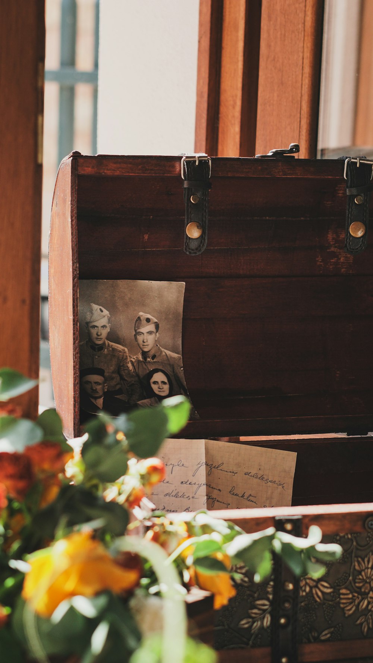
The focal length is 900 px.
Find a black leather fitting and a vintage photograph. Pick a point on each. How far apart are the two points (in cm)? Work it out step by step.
Black leather fitting: at (198, 206), depth ≈ 107.2 cm
Vintage photograph: at (129, 344), depth ≈ 113.8 cm
Gap across the image ≈ 18.8 cm
Depth gap = 113.8 − 107.2 = 6.6 cm
Distance = √(gap across the image² + depth gap²) = √(18.8² + 6.6²) = 19.9 cm
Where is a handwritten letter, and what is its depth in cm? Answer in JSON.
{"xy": [223, 475], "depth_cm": 107.8}
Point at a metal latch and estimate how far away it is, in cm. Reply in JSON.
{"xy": [281, 152], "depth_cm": 107.5}
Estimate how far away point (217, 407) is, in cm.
115.1
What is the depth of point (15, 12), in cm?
94.6
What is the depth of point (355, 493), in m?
1.20
